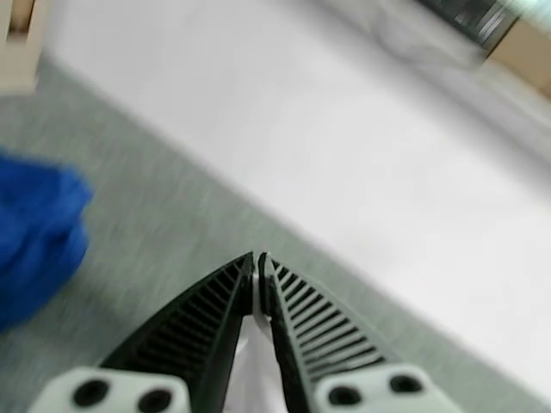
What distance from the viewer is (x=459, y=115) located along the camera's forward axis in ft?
1.35

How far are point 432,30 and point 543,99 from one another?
0.419 ft

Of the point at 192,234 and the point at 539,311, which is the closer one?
the point at 192,234

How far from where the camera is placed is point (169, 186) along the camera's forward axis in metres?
0.43

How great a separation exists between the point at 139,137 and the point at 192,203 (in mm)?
118

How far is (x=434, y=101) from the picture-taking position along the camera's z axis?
0.41m

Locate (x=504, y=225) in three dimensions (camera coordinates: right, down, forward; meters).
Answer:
(0.259, 0.021, 0.443)

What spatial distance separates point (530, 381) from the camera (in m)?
0.50

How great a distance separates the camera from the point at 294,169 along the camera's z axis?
49.0 cm

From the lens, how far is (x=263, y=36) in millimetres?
439

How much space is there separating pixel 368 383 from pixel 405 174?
1.341 ft

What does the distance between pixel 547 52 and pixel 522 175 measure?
12.6 centimetres

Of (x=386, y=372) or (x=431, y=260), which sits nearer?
(x=386, y=372)

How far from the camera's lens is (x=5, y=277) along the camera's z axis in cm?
26.1

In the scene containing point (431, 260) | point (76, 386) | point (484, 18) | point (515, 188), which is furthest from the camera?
point (431, 260)

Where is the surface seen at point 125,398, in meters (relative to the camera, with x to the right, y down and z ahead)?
(-0.026, 0.034, 0.068)

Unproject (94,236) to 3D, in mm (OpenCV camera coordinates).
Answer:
(-153, 24, 329)

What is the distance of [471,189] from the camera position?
438mm

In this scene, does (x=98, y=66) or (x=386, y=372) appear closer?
(x=386, y=372)

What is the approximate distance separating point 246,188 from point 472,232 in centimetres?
28.0

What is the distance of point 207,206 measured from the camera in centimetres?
44.1

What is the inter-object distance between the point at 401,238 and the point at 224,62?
0.30 meters

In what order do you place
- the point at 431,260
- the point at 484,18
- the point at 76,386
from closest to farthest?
the point at 76,386, the point at 484,18, the point at 431,260
